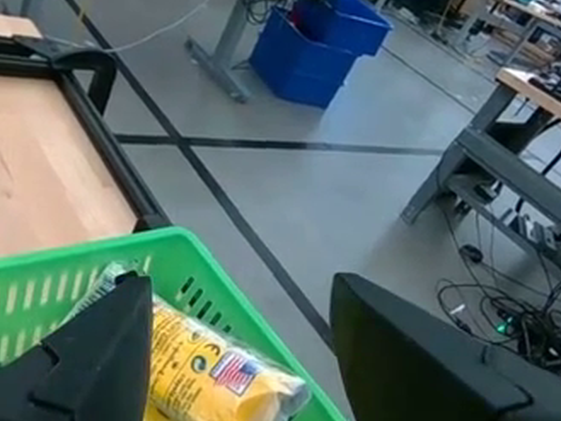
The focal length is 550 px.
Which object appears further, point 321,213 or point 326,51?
point 326,51

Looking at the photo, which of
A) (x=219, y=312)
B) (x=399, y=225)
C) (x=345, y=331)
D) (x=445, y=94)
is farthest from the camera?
(x=445, y=94)

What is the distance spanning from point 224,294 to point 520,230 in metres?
3.03

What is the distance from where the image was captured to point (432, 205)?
10.618 ft

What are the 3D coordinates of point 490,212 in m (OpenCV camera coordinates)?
(1.012, 0.007, 2.912)

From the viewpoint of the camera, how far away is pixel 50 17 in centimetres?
288.0

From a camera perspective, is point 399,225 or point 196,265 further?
point 399,225

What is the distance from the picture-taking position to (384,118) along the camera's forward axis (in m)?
4.02

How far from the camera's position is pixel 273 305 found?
1930 mm

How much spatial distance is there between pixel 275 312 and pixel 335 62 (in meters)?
2.02

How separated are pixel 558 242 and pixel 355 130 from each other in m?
1.30

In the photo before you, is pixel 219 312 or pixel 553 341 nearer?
pixel 219 312

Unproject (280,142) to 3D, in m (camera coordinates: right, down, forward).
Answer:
(-0.012, -0.368, 3.003)

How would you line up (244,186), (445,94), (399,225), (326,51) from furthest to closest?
(445,94)
(326,51)
(399,225)
(244,186)

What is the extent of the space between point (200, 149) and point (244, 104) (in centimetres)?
70.6

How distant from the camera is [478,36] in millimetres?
5921

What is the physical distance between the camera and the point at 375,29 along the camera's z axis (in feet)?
11.20

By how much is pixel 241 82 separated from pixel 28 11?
132.7cm

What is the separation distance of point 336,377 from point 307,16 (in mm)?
2307

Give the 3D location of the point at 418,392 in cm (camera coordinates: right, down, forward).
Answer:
(1.8, 2.4, 7.7)

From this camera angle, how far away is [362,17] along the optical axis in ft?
11.09

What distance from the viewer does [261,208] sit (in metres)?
2.39

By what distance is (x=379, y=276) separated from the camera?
2.40 meters
